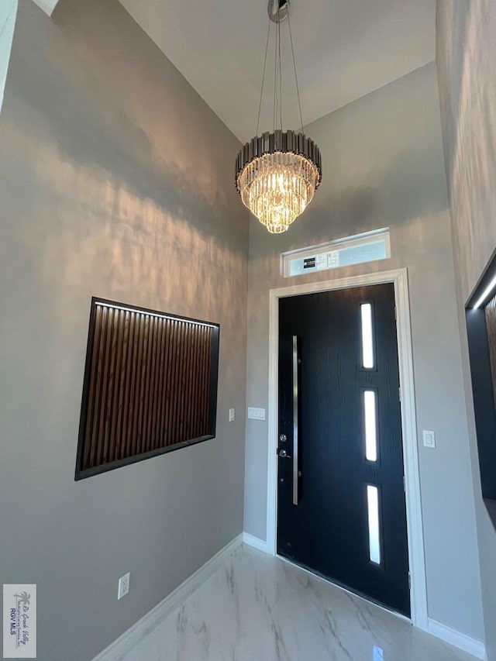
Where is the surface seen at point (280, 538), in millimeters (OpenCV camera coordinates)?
(286, 1809, 2393)

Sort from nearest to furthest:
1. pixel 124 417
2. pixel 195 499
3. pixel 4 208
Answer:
pixel 4 208 < pixel 124 417 < pixel 195 499

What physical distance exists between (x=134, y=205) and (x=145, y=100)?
0.82 meters

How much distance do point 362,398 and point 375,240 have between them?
4.19 feet

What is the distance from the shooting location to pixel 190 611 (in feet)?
6.07

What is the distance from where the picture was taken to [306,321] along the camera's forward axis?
246 cm

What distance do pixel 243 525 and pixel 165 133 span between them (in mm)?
3421

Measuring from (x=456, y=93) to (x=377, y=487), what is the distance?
2.39 metres

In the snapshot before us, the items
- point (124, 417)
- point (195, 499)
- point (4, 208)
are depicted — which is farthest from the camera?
point (195, 499)

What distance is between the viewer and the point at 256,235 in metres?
2.89

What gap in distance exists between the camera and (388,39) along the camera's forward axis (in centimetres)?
201

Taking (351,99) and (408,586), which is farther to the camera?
(351,99)

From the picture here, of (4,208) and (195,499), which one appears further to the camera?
(195,499)

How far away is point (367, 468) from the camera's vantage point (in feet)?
6.72

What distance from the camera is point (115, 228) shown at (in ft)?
5.58

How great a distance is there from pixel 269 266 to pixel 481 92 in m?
1.94

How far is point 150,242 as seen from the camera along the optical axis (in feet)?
6.29

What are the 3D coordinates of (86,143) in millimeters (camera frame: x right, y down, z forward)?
(-926, -1070, 1580)

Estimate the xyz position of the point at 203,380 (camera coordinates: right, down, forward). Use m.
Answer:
(-0.38, 0.43, 2.35)

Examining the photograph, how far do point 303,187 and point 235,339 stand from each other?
4.91 ft

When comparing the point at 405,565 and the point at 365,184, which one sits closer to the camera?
the point at 405,565

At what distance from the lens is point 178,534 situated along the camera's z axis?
198 centimetres

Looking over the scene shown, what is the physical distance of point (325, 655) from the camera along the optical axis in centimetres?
157
